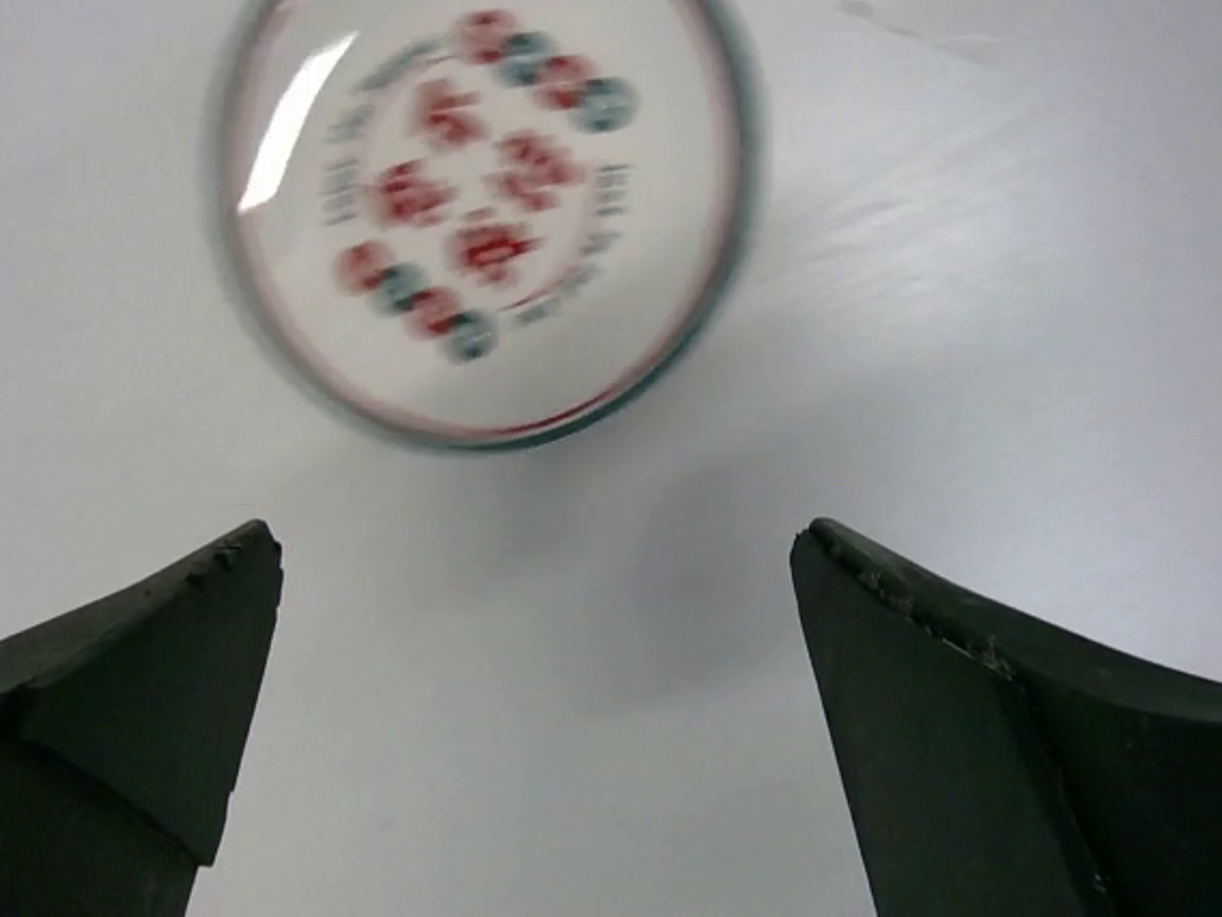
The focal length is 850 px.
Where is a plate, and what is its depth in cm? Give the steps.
Position in the image: (493, 147)
Endpoints: (218, 166), (762, 166)
Size in the image = 762 - 218 = 544 px
Real size ≈ 17.7 cm
Distance = focal length × real size / size in the image = 850 × 17.7 / 544 = 27.7 cm
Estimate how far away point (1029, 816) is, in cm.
7.7
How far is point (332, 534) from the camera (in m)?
0.32
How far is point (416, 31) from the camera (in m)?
0.27
